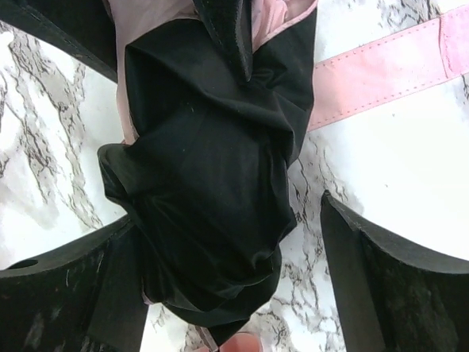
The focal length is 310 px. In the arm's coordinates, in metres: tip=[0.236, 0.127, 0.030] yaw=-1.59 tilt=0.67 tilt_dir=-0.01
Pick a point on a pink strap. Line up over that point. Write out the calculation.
Pink strap: pixel (415, 59)
Where the gripper would land: (243, 204)
Gap right in the image ≈ 0.084 m
Gap up in the image ≈ 0.067 m
Image right, in the arm's axes = (cos(yaw), sin(yaw)) = (cos(-1.59), sin(-1.59)) = (-0.019, -1.000)
Image up, in the arm's axes = (-sin(yaw), cos(yaw)) = (1.000, -0.019)
Move = gap right × image right + gap up × image up = 0.084 × (-0.019, -1.000) + 0.067 × (1.000, -0.019) = (0.065, -0.085) m
New position = tip + move = (0.236, 0.127) + (0.065, -0.085) = (0.301, 0.042) m
Distance to move = √(0.065² + (-0.085)²) = 0.107 m
Lined up to begin with (within 0.02 m)? 0.107 ≥ 0.02, so no
